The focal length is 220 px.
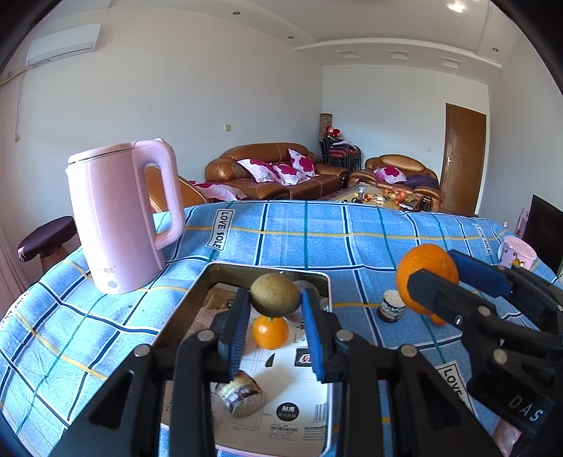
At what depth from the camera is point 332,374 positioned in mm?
65

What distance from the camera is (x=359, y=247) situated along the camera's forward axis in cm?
36.2

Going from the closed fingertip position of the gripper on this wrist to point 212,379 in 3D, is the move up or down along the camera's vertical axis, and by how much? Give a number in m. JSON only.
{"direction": "down", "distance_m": 0.018}

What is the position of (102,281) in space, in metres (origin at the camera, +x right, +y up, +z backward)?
(-0.267, -0.063, -0.248)

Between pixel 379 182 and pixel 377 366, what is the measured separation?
334.4 cm

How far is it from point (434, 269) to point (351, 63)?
4.934m

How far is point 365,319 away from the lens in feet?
0.762

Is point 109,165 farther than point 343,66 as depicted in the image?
No

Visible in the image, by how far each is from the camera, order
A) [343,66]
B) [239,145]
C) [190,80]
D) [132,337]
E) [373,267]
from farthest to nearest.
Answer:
[343,66], [239,145], [190,80], [373,267], [132,337]

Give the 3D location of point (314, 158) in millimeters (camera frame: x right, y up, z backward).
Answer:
(682, 1428, -3526)

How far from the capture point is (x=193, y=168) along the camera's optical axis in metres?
2.282

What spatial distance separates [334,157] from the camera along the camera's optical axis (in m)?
3.661

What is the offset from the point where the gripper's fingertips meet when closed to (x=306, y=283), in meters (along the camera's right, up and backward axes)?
(0.035, -0.013, -0.102)

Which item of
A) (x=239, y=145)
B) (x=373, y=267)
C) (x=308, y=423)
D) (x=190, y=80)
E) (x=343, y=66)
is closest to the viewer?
(x=308, y=423)

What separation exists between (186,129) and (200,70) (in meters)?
0.794

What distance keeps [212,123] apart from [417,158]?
354.2cm

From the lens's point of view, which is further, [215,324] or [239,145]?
[239,145]

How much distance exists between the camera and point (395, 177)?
286.3cm

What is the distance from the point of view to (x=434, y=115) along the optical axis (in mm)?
2648

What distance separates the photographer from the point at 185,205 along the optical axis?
3.239 feet

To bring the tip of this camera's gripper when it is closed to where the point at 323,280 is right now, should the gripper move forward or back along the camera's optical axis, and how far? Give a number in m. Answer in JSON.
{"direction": "forward", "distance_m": 0.114}

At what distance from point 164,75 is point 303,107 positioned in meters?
2.655

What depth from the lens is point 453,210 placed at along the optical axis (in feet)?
10.027

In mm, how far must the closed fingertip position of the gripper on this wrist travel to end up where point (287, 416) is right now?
113

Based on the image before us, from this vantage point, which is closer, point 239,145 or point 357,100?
point 239,145

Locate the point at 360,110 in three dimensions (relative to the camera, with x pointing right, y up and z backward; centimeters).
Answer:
(170.1, 258.6, -346.6)

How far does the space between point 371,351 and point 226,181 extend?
2336 mm
